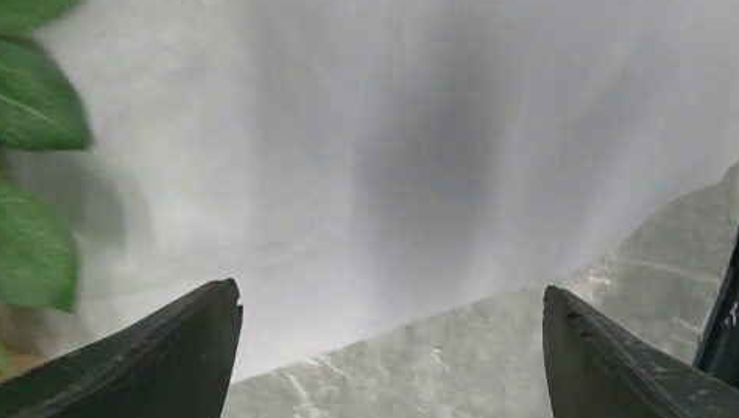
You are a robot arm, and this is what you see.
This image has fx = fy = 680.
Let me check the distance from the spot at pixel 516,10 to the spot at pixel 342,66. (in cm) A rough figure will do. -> Best guess: 5 cm.
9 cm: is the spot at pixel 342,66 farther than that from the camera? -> yes
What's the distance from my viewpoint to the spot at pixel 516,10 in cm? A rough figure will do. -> About 18 cm.
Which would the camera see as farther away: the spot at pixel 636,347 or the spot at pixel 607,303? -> Farther: the spot at pixel 607,303
